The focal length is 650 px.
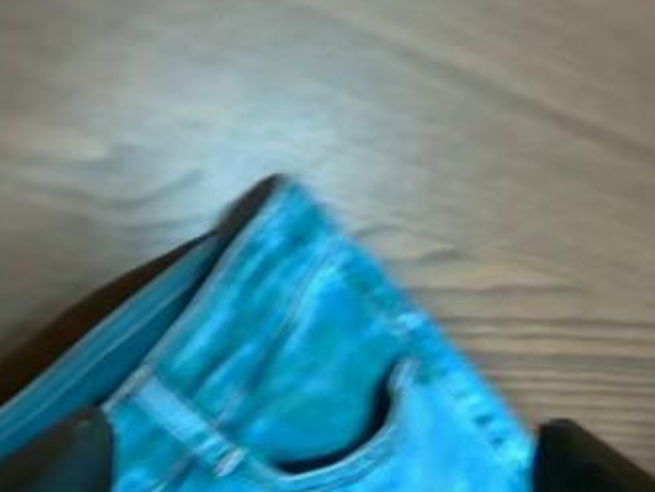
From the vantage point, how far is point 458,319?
1.131ft

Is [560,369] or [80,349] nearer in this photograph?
[80,349]

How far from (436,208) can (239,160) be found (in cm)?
10.6

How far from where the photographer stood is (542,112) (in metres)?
0.353

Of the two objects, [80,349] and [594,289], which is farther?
[594,289]

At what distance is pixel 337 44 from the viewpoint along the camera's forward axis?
30.5cm

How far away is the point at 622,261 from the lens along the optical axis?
15.10 inches

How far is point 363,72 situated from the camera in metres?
0.312

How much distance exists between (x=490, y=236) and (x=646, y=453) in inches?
7.15

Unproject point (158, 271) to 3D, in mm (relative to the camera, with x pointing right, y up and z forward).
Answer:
(-74, -11, 285)

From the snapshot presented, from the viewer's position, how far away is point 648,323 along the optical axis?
0.396 m

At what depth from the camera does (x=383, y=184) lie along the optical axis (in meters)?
0.321

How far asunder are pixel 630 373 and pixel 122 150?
31.8 cm

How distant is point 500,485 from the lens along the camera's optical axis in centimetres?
34.4

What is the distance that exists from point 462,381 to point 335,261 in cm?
9.7

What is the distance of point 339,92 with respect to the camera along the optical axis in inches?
12.13

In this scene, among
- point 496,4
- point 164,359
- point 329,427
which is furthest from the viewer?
point 496,4

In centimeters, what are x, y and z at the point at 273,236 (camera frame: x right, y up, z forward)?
(-2.3, 0.5, 28.3)

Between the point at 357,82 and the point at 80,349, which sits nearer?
the point at 80,349

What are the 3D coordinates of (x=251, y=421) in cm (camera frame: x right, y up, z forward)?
(-3.2, -7.3, 27.5)

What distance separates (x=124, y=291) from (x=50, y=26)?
4.49 inches

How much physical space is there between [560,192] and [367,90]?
0.427ft

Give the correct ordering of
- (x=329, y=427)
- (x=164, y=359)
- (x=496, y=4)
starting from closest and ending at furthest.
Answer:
1. (x=164, y=359)
2. (x=329, y=427)
3. (x=496, y=4)
